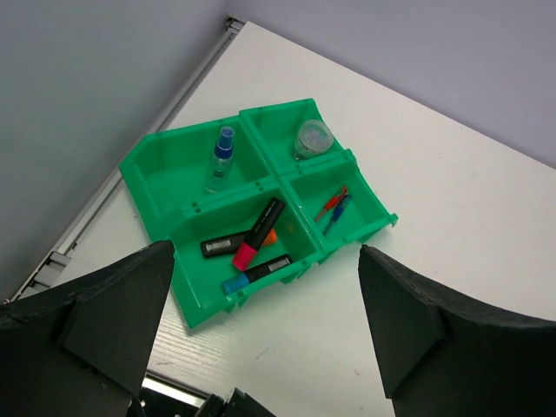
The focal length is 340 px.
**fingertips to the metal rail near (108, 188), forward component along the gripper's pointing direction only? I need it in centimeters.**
Around 25.1 cm to go.

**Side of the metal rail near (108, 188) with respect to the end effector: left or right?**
It's left for the metal rail near (108, 188).

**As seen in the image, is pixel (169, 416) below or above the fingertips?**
Pixel (169, 416) appears below the fingertips in the image.

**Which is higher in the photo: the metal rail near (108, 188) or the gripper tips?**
In the photo, the metal rail near (108, 188) appears higher than the gripper tips.

